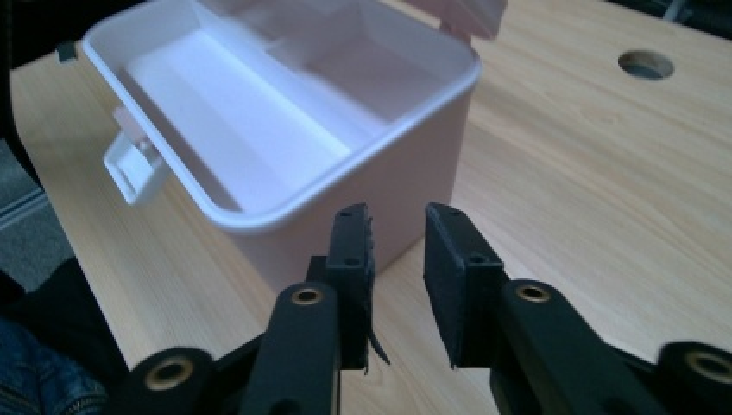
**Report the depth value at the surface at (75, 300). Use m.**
0.359 metres.

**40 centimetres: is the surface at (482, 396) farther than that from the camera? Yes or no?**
No.

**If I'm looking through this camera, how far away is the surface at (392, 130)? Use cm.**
16.9 centimetres.

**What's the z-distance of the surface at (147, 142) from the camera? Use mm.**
183 millimetres.

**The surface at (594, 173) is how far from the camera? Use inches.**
12.0 inches.

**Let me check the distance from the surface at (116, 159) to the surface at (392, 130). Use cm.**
16.2 centimetres.

